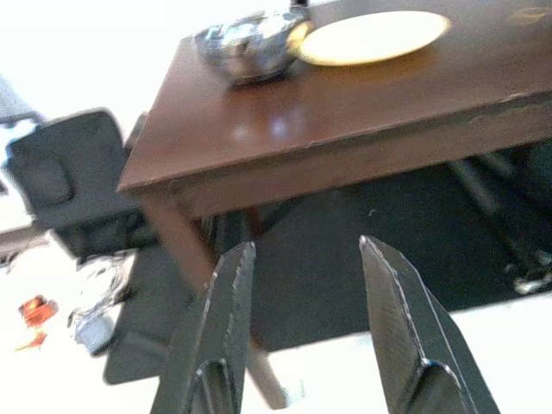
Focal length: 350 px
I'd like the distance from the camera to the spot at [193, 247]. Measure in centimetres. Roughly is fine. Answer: Roughly 41 centimetres.
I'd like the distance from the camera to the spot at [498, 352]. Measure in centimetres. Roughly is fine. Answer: Roughly 74 centimetres.
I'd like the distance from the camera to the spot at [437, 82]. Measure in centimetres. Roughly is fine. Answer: Roughly 40 centimetres.
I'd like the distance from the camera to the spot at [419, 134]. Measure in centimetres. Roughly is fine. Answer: Roughly 35 centimetres.
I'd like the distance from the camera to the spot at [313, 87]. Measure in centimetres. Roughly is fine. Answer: Roughly 46 centimetres.
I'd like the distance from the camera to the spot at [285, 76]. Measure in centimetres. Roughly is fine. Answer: Roughly 51 centimetres.
